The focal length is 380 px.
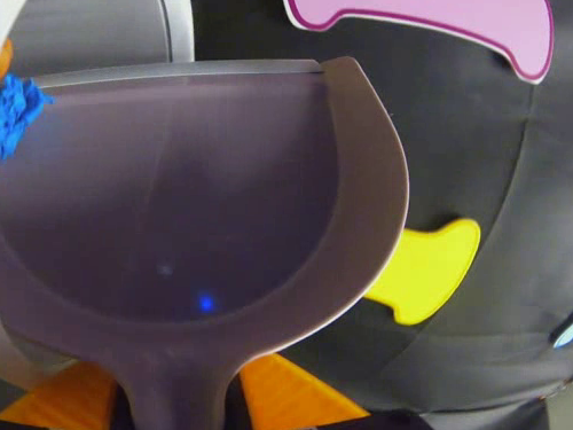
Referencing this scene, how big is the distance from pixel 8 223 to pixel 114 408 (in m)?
0.11

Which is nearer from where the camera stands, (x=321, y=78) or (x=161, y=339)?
(x=161, y=339)

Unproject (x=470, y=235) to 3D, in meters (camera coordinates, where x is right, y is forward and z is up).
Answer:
(0.247, 0.443, -0.036)

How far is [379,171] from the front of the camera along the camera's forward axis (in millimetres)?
154

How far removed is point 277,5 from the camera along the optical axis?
1.045 ft

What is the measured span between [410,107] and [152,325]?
33.8 cm

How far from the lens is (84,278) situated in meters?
0.13

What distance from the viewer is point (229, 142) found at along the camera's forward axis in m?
0.16

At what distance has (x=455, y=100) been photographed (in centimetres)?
35.0

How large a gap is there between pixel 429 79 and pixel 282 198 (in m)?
0.28

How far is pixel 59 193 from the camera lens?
0.14m

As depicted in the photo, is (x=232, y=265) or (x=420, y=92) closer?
(x=232, y=265)

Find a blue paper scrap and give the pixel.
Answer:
(7,114)

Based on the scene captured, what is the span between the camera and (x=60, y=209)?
13.6 cm

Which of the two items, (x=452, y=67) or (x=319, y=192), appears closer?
(x=319, y=192)

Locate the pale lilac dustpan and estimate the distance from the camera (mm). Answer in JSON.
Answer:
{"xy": [183, 203], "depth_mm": 152}

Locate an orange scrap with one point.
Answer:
(1, 61)

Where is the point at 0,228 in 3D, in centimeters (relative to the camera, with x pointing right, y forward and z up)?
(-12.2, 12.5, -1.0)

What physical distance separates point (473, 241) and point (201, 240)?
1.372ft

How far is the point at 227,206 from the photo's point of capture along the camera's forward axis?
157 millimetres
